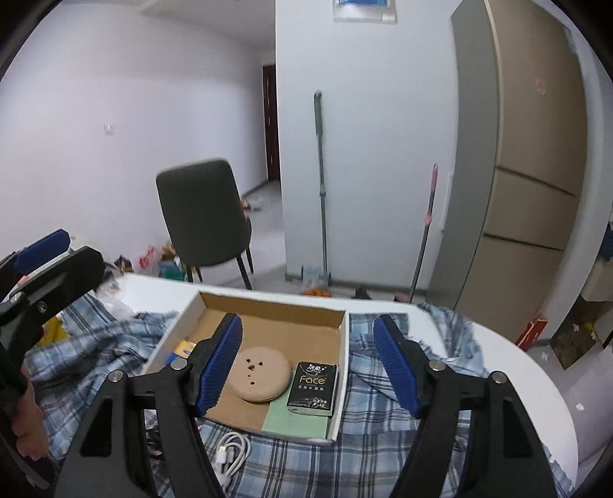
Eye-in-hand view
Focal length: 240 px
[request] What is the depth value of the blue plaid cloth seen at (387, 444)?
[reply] 0.186m
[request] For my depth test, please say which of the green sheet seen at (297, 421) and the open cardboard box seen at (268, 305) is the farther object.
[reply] the open cardboard box
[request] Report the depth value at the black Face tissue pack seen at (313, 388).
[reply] 0.233m
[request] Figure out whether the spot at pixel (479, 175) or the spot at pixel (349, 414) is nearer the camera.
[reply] the spot at pixel (349, 414)
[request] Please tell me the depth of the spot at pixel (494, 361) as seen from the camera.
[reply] 0.252m
